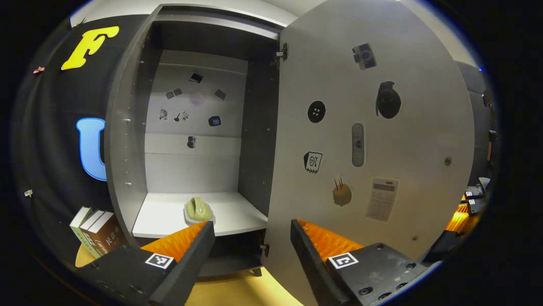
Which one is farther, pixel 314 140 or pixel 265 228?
pixel 265 228

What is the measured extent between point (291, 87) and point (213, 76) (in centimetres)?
36.0

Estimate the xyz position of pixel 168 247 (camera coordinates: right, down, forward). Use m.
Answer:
(-0.070, 0.079, 0.081)

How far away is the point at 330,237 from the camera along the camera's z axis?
10.8 centimetres

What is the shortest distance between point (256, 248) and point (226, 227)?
0.21 metres

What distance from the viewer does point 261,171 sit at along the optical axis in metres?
0.46

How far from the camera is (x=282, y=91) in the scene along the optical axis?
353 millimetres

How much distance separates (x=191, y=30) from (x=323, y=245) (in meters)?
0.56

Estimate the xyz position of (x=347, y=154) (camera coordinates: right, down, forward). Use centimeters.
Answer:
(11.1, 0.3, 22.1)

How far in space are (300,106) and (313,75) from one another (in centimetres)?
7.4

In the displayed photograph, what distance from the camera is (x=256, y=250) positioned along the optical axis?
0.47m

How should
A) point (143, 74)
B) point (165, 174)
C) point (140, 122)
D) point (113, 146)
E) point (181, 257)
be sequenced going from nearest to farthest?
1. point (181, 257)
2. point (113, 146)
3. point (143, 74)
4. point (140, 122)
5. point (165, 174)

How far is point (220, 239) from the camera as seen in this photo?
51.3cm

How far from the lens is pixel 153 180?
46.1 centimetres

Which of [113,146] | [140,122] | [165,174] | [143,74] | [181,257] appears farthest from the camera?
[165,174]

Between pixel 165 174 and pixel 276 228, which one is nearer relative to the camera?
pixel 276 228

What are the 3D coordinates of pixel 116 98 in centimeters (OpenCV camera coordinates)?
(-26.3, -10.5, 16.8)

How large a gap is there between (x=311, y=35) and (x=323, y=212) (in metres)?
0.39

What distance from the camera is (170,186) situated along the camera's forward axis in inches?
19.53

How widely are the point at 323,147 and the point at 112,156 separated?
36.9 centimetres

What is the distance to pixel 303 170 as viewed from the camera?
0.30 m

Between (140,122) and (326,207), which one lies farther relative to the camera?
(140,122)

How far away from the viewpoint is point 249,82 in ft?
1.77
